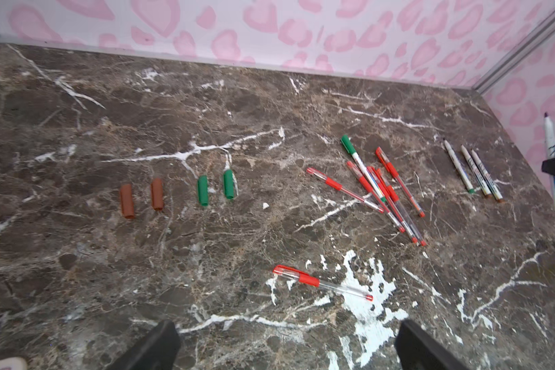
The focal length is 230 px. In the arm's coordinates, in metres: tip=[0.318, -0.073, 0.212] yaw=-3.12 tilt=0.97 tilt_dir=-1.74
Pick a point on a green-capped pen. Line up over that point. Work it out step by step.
Green-capped pen: pixel (346, 142)
Where the gripper would land: (235, 332)
Gap right in the picture ≈ 0.180 m
Gap up in the picture ≈ 0.300 m
Picture right, in the arm's axes = (cos(yaw), sin(yaw)) = (cos(-3.12), sin(-3.12)) = (-1.000, -0.022)
Picture up, in the arm's axes = (-sin(yaw), cos(yaw)) = (0.022, -1.000)
Move = gap right × picture right + gap up × picture up = 0.180 × (-1.000, -0.022) + 0.300 × (0.022, -1.000) = (-0.173, -0.304) m
New position = tip + move = (0.318, -0.073) + (-0.173, -0.304) = (0.145, -0.377) m
Distance to move = √((-0.173)² + (-0.304)²) = 0.350 m
Lined up before the move (within 0.02 m)? 0.350 ≥ 0.02, so no
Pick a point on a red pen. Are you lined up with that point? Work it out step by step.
Red pen: pixel (292, 274)
Where the gripper would land: (235, 332)
Gap right in the picture ≈ 0.068 m
Gap up in the picture ≈ 0.065 m
Picture right, in the arm's axes = (cos(yaw), sin(yaw)) = (cos(-3.12), sin(-3.12)) = (-1.000, -0.022)
Picture up, in the arm's axes = (-sin(yaw), cos(yaw)) = (0.022, -1.000)
Move = gap right × picture right + gap up × picture up = 0.068 × (-1.000, -0.022) + 0.065 × (0.022, -1.000) = (-0.067, -0.066) m
New position = tip + move = (0.318, -0.073) + (-0.067, -0.066) = (0.251, -0.139) m
Distance to move = √((-0.067)² + (-0.066)²) = 0.094 m
Lined up (within 0.02 m)? 0.094 ≥ 0.02, so no
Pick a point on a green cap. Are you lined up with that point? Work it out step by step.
Green cap: pixel (202, 183)
Where the gripper would land: (235, 332)
Gap right in the picture ≈ -0.064 m
Gap up in the picture ≈ 0.174 m
Picture right, in the arm's axes = (cos(yaw), sin(yaw)) = (cos(-3.12), sin(-3.12)) = (-1.000, -0.022)
Picture up, in the arm's axes = (-sin(yaw), cos(yaw)) = (0.022, -1.000)
Move = gap right × picture right + gap up × picture up = -0.064 × (-1.000, -0.022) + 0.174 × (0.022, -1.000) = (0.068, -0.173) m
New position = tip + move = (0.318, -0.073) + (0.068, -0.173) = (0.386, -0.246) m
Distance to move = √(0.068² + (-0.173)²) = 0.186 m
Lined up (within 0.02 m)? 0.186 ≥ 0.02, so no
